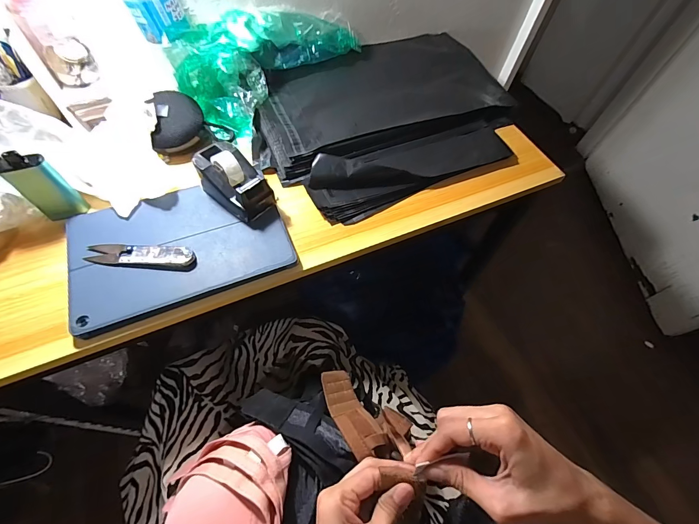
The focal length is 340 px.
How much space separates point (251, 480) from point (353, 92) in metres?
0.558

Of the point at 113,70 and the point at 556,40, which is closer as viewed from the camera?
the point at 113,70

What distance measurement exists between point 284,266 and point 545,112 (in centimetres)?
171.4

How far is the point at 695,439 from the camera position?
99.3 cm

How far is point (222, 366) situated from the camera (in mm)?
533

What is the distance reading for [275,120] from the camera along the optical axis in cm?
49.5

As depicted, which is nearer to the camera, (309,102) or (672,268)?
(309,102)

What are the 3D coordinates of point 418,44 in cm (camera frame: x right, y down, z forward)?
(13.3, -41.7, 64.6)

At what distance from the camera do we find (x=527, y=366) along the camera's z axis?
101.9 cm

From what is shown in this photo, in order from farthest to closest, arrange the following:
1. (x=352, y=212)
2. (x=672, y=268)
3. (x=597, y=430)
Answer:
(x=672, y=268) → (x=597, y=430) → (x=352, y=212)

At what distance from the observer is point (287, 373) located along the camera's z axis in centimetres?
55.7

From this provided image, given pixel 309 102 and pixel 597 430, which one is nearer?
pixel 309 102

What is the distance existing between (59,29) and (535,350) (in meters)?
1.231

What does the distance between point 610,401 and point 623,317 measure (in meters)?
0.278

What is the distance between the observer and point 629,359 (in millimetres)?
1074

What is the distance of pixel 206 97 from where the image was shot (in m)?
0.508

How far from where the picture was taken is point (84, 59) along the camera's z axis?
0.443 meters

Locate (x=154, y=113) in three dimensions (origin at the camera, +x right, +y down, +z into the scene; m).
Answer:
(-0.254, -0.193, 0.441)

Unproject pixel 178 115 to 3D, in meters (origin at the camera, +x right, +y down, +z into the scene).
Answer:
(-0.236, -0.202, 0.466)

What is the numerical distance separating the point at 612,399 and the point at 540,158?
91.4cm

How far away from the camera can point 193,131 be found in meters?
0.475

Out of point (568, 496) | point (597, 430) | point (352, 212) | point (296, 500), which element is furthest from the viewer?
point (597, 430)

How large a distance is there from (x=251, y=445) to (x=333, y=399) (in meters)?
0.094
